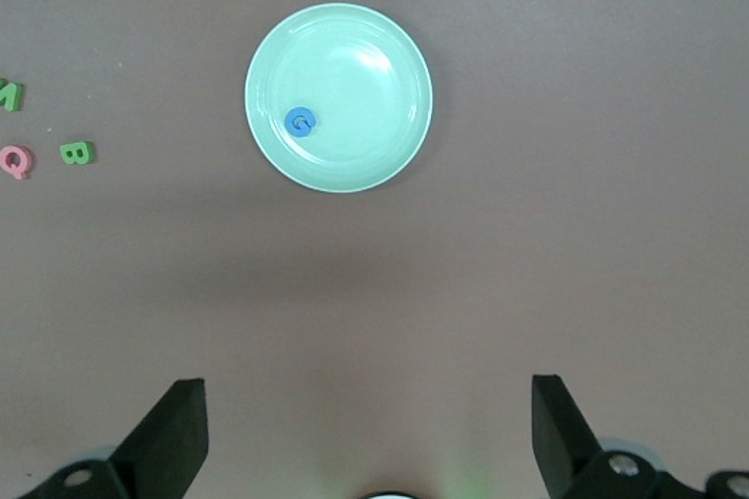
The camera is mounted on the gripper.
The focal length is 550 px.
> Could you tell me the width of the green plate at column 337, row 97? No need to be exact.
around 196mm
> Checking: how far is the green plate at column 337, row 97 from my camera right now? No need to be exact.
around 602mm
